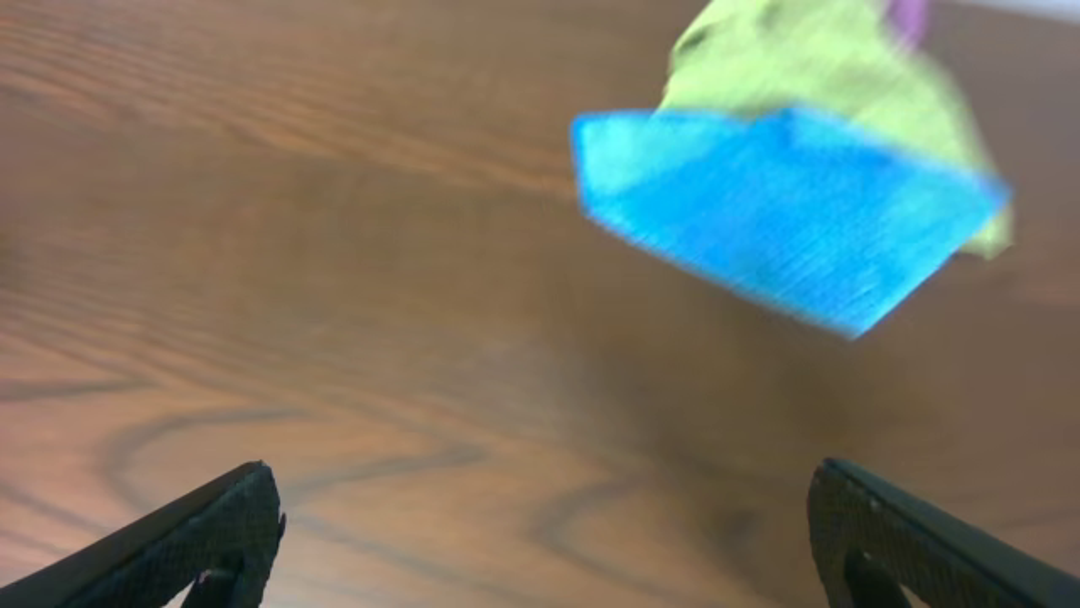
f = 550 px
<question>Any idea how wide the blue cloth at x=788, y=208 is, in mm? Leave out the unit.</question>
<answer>136</answer>
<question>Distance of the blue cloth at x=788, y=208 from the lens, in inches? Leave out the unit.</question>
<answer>14.4</answer>
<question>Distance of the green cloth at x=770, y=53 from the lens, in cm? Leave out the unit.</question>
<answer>38.4</answer>
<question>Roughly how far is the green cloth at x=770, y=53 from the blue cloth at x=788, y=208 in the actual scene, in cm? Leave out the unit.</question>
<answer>11.5</answer>
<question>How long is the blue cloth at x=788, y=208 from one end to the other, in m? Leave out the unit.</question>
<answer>0.269</answer>
